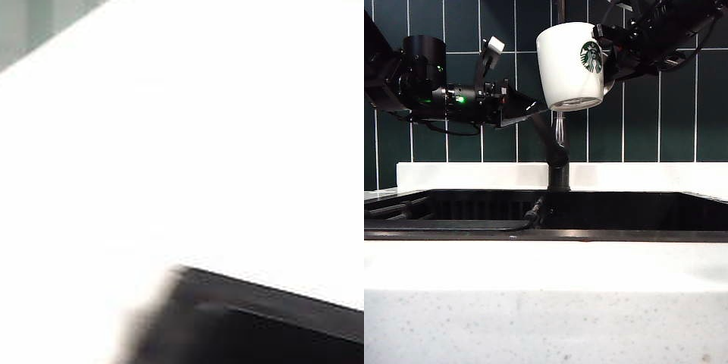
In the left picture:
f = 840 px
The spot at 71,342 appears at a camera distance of thirty-five centimetres.
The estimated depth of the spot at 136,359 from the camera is thirty-four centimetres.
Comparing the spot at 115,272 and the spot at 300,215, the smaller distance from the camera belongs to the spot at 115,272.
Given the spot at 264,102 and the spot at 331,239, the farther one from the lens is the spot at 264,102.
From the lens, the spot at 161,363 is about thirty-four centimetres away.
